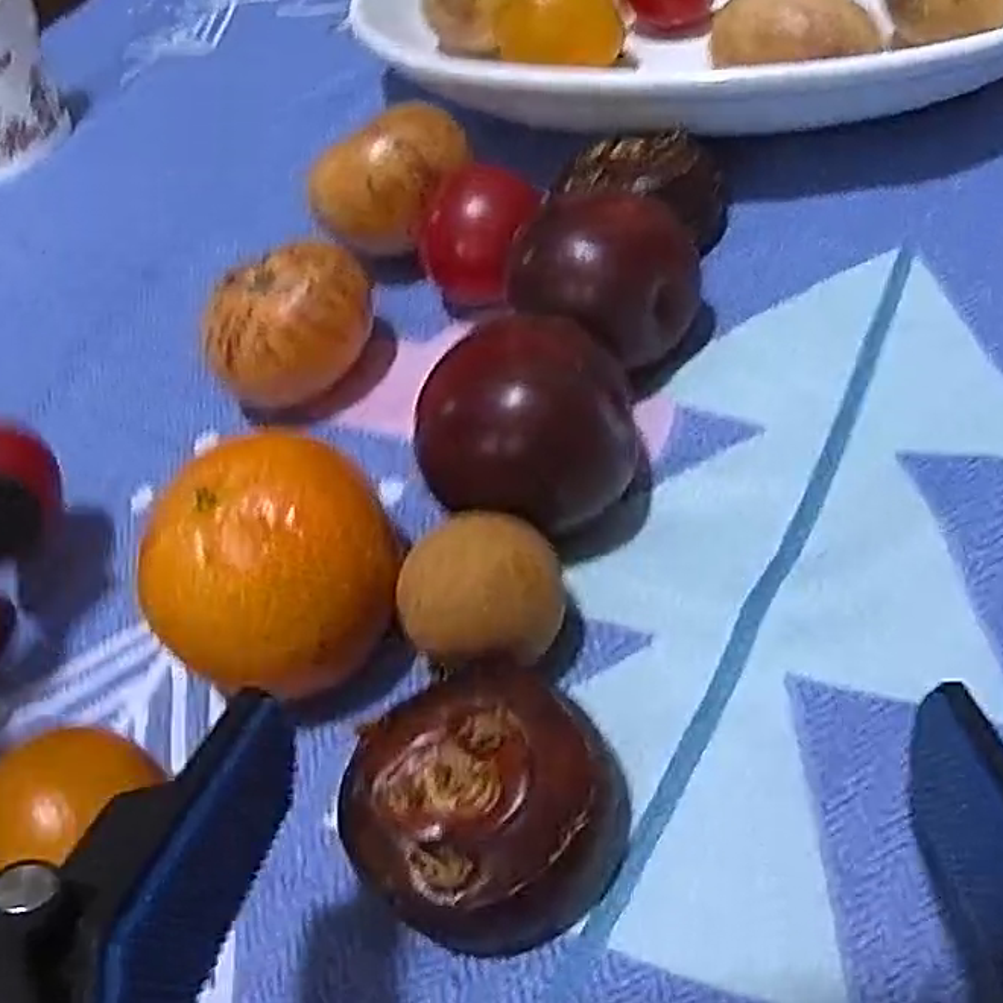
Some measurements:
Question: A vertical partition drawn in the image halfway between the tan round fruit at pixel <477, 590> and the orange at pixel <47, 789> splits the picture in two. Which part holds the tan round fruit at pixel <477, 590>: right or left?
Answer: Right.

Question: Which way should the camera turn, left or right, for the orange at pixel <47, 789> to leave the frame before whatever is at the centre of the current view does?
Answer: Right.

